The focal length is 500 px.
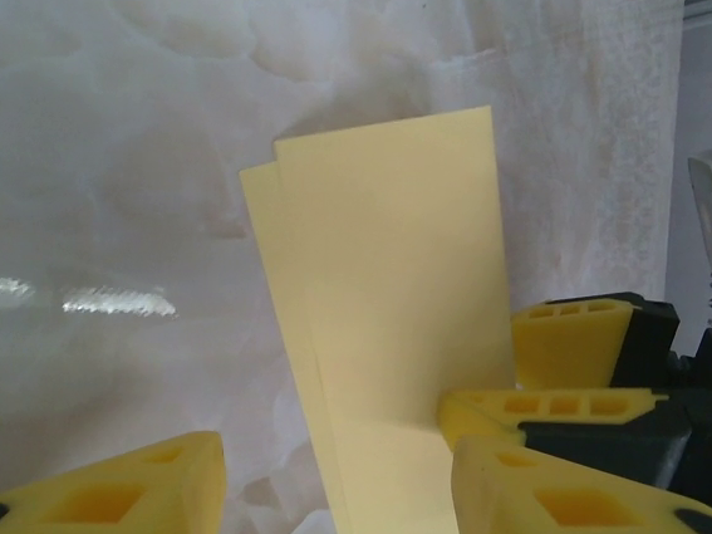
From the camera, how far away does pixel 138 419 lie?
10.3 centimetres

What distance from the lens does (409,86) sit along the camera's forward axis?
17.6cm

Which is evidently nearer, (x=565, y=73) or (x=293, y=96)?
(x=293, y=96)

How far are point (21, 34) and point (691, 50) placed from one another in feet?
2.51

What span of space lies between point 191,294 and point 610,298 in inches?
6.55

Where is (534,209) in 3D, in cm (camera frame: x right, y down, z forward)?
(9.6, -3.1, 27.1)

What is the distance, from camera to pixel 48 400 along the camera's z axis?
3.52 inches

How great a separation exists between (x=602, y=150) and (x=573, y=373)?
0.757ft

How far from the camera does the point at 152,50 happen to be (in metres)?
0.10

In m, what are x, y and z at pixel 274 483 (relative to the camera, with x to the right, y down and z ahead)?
(-0.023, 0.060, 0.134)

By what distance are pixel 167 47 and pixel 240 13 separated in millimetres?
24

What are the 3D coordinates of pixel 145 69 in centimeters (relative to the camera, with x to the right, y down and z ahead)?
(-4.4, -4.1, 10.2)

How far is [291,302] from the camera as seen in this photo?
13.6 centimetres

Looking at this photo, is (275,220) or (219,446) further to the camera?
(275,220)

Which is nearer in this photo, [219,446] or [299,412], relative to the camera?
[219,446]

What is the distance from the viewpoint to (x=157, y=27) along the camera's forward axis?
10.3 centimetres

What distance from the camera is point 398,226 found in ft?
0.46

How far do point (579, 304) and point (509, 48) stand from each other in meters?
0.12

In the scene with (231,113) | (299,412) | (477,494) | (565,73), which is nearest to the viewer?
(477,494)

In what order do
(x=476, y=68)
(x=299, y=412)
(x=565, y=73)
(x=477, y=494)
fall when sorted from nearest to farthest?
(x=477, y=494) → (x=299, y=412) → (x=476, y=68) → (x=565, y=73)

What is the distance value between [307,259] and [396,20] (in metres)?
0.09

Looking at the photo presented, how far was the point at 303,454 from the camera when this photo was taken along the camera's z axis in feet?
0.46

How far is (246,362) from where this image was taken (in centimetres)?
12.5
